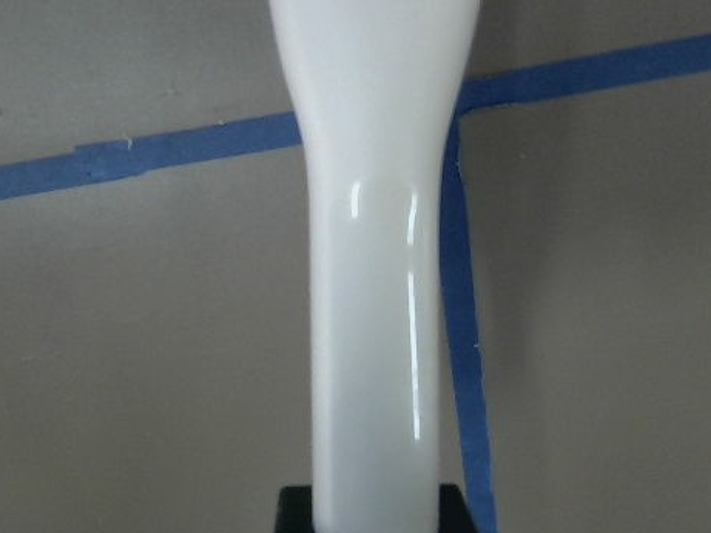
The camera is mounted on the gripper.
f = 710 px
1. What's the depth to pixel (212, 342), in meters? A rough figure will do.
0.23 meters
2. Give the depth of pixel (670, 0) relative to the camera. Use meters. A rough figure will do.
0.19 meters
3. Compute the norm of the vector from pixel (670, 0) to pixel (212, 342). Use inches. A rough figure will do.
7 inches
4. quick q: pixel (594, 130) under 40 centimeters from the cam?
yes
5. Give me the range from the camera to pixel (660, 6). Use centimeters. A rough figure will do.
19 centimeters
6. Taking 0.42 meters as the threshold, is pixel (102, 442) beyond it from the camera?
no
